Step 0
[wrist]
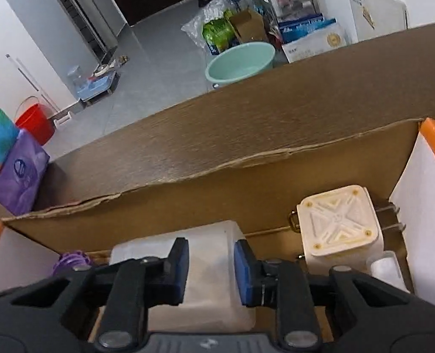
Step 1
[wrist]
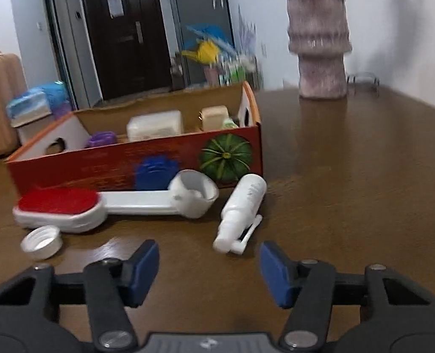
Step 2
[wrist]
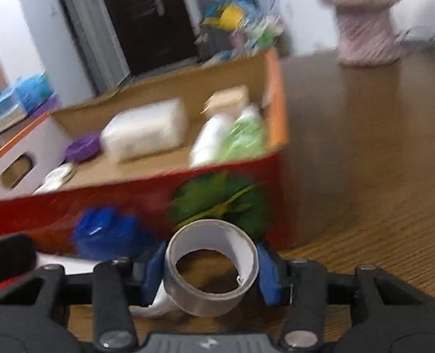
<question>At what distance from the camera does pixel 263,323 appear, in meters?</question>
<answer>0.147</answer>
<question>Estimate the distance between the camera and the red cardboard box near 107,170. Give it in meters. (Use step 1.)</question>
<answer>0.337</answer>
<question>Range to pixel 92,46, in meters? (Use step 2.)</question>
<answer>3.543</answer>
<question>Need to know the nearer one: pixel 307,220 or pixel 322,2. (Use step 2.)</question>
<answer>pixel 307,220</answer>
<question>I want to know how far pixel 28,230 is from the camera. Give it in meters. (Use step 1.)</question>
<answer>0.321</answer>
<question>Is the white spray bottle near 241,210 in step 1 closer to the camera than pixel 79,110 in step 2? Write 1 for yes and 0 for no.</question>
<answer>1</answer>
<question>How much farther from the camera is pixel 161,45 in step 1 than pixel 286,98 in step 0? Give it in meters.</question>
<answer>4.080</answer>
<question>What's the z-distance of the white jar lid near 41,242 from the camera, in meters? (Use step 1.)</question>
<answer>0.272</answer>
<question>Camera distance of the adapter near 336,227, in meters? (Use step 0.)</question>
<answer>0.153</answer>
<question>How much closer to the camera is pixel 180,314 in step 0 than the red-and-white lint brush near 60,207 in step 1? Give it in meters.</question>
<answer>0.154</answer>
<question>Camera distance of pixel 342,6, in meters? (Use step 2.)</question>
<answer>0.383</answer>
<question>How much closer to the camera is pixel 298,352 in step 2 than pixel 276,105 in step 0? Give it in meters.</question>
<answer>0.242</answer>
